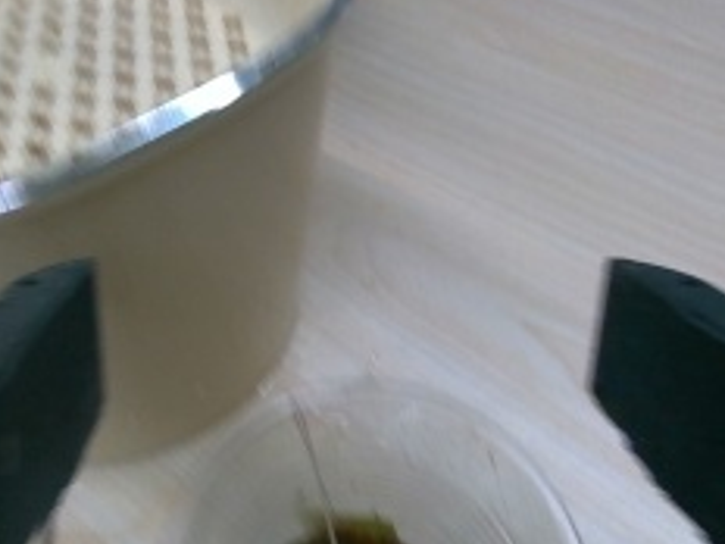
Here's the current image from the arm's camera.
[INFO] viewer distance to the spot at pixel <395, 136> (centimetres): 32.5
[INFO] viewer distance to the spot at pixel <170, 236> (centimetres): 14.7
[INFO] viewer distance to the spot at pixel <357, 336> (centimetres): 25.2
